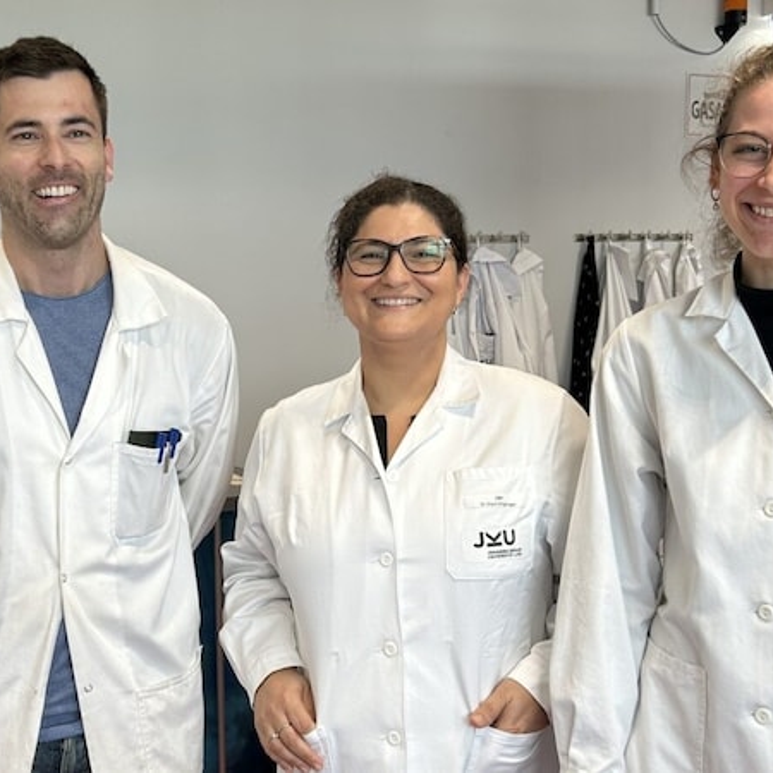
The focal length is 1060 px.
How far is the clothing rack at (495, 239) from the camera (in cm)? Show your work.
Edge pixels: (469, 239), (529, 238)
Actual size ≈ 22.2 cm
Apparent size = √((529 - 469)² + (239 - 238)²) = 60 px
Depth = focal length × actual size / apparent size = 1060 × 22.2 / 60 = 392.2 cm
